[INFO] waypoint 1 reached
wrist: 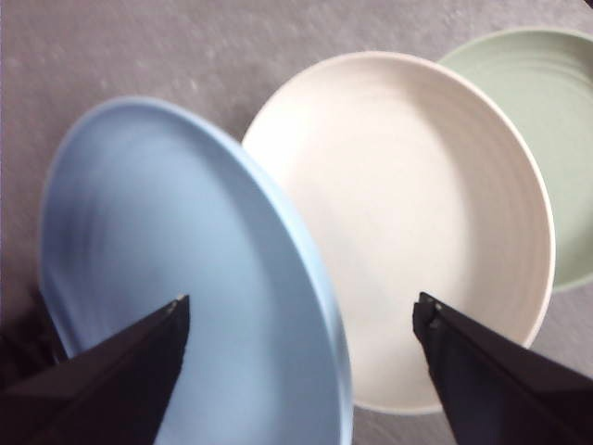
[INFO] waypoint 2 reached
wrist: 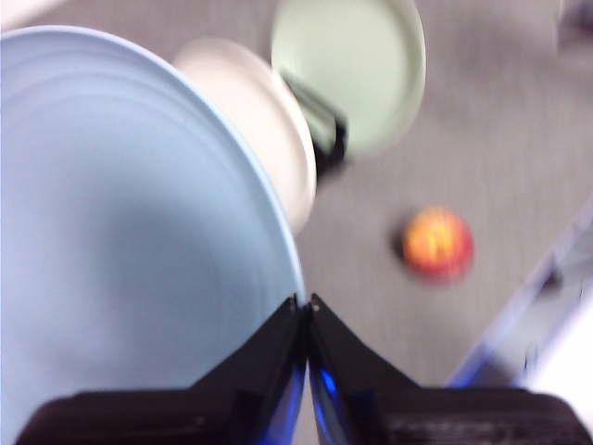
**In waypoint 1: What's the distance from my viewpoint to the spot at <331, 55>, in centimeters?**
46.4

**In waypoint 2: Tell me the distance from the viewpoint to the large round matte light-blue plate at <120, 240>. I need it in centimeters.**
17.0

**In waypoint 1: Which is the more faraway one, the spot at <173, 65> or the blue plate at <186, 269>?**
spot at <173, 65>

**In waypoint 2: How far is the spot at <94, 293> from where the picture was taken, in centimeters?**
17.7

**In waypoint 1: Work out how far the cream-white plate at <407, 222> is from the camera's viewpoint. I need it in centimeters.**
24.0

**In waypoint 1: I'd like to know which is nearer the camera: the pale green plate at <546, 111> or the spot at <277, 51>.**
pale green plate at <546, 111>

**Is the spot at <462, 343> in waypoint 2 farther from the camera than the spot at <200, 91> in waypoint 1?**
Yes

